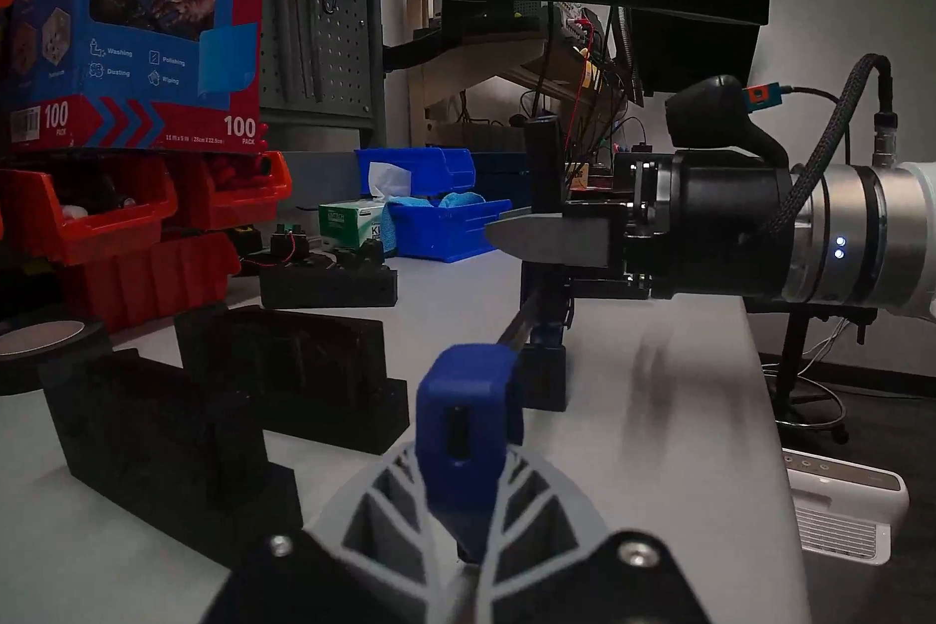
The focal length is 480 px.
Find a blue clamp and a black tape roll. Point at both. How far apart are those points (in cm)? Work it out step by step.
Blue clamp: at (469, 413), depth ≈ 11.3 cm
Black tape roll: at (4, 365), depth ≈ 28.3 cm
Gap in the image plane ≈ 31.6 cm
Depth gap = 28.3 - 11.3 = 17.0 cm
Total distance = sqrt(gap in the image plane^2 + depth gap^2) = sqrt(31.6^2 + 17.0^2) = 35.9 cm
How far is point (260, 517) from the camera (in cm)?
16.2
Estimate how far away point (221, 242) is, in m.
0.48
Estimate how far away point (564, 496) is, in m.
0.09
